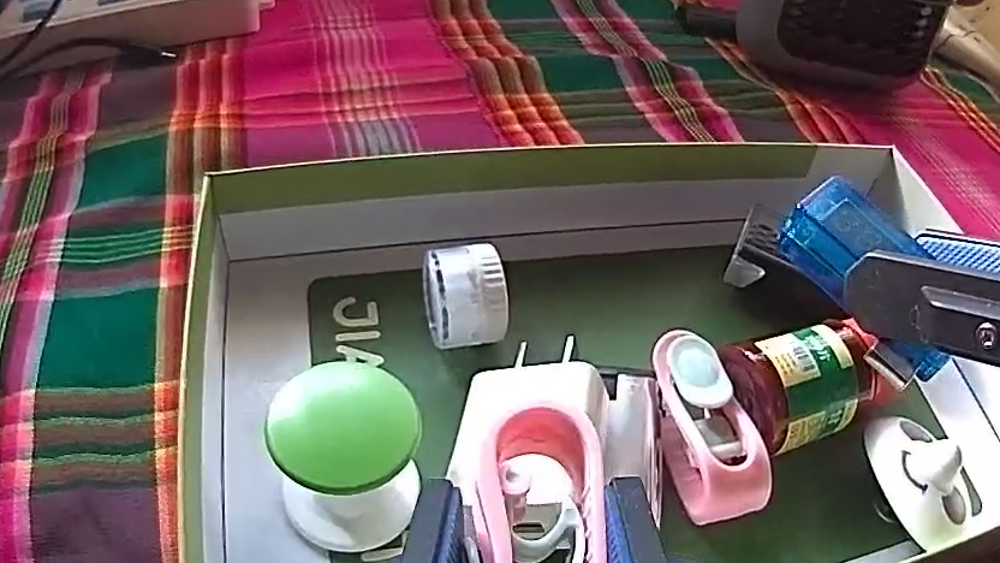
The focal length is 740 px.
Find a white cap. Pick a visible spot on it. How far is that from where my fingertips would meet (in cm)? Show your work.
Where the fingertips would meet: pixel (522, 504), depth ≈ 13.1 cm
White cap: pixel (466, 295), depth ≈ 19.1 cm
Ahead = object depth - fingertip depth = 19.1 - 13.1 = 6.0 cm
Right of the fingertips ≈ -1.4 cm
Down from the fingertips ≈ -3.9 cm
Distance = √(ahead² + right² + down²) = √(6.0² + (-1.4)² + (-3.9)²) = 7.3 cm
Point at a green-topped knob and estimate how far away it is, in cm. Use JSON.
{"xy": [343, 427], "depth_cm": 14.9}
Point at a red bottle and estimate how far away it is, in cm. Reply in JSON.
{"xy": [803, 391], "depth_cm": 17.6}
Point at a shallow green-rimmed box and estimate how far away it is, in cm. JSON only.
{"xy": [202, 361], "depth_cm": 16.7}
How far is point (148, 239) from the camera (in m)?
0.22
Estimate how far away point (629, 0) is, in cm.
39.7
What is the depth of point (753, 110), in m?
0.33
